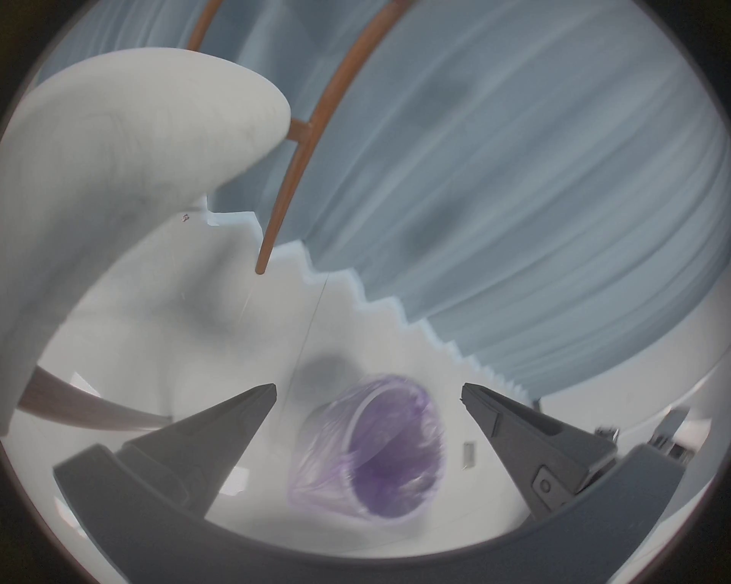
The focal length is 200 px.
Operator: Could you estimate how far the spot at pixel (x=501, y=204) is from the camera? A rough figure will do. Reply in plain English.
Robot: The spot at pixel (x=501, y=204) appears at a camera distance of 352 millimetres.
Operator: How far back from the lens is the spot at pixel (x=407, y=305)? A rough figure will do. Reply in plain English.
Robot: By my estimate, the spot at pixel (x=407, y=305) is 747 millimetres from the camera.
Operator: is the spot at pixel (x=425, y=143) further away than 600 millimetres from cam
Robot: no
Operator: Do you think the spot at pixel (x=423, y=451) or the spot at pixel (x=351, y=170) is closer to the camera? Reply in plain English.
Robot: Of the spot at pixel (x=423, y=451) and the spot at pixel (x=351, y=170), the lower depth value goes to the spot at pixel (x=423, y=451).
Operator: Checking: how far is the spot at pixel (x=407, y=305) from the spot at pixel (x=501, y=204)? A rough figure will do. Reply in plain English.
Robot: The distance from the spot at pixel (x=407, y=305) to the spot at pixel (x=501, y=204) is 480 millimetres.
